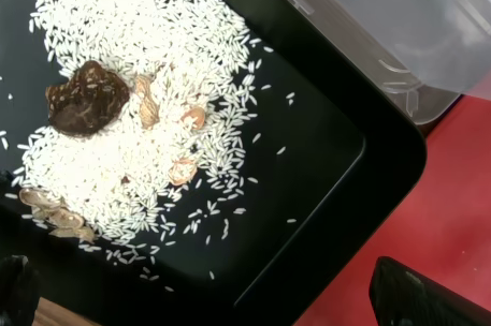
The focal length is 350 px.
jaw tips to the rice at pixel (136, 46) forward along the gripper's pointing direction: 12.1 cm
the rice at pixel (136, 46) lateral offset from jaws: 3.6 cm to the left
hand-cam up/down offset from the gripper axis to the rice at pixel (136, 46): 4.1 cm up
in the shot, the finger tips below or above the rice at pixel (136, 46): below
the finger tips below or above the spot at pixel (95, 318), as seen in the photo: above
